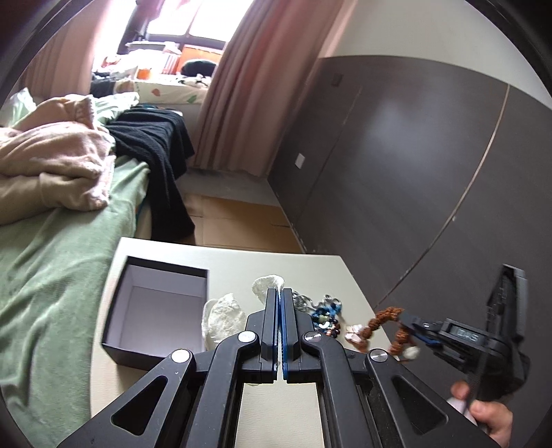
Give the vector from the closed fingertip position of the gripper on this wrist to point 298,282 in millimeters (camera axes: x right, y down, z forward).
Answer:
(35, 37, 221)

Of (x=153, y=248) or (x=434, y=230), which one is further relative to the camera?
(x=434, y=230)

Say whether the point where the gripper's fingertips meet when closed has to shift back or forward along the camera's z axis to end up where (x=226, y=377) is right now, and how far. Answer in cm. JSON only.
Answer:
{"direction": "back", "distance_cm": 7.5}

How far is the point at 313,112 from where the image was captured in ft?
3.933

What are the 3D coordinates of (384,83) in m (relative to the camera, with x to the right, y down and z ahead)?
(0.489, -0.714, 0.681)

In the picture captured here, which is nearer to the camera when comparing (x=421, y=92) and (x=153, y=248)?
(x=153, y=248)

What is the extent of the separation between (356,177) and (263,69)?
1002 mm

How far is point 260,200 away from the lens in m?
1.451

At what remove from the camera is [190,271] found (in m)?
0.225

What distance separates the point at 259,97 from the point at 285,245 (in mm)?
1034

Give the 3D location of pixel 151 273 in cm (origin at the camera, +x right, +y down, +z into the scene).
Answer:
(-14.7, 4.0, 21.6)

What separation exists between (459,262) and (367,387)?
0.618 m

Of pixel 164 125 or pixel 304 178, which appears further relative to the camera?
pixel 304 178

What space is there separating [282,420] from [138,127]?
103.5 centimetres

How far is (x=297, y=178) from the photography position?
131.6cm

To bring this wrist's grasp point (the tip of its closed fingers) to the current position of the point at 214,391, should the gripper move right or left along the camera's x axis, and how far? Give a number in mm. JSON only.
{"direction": "left", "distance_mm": 18}

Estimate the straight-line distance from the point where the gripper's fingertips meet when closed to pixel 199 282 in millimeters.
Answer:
141

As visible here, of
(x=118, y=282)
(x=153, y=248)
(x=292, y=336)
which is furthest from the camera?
(x=153, y=248)

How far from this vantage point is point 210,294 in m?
0.273

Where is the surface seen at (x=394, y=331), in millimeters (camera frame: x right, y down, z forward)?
(403, 315, 605)

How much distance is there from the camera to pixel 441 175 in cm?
50.4

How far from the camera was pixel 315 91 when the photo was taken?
3.903 ft

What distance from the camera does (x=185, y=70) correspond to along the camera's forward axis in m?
1.151

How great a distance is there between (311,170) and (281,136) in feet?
1.723

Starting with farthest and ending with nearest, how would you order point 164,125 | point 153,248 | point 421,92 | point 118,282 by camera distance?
1. point 164,125
2. point 421,92
3. point 153,248
4. point 118,282

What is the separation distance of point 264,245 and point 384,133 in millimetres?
790

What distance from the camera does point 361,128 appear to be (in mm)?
837
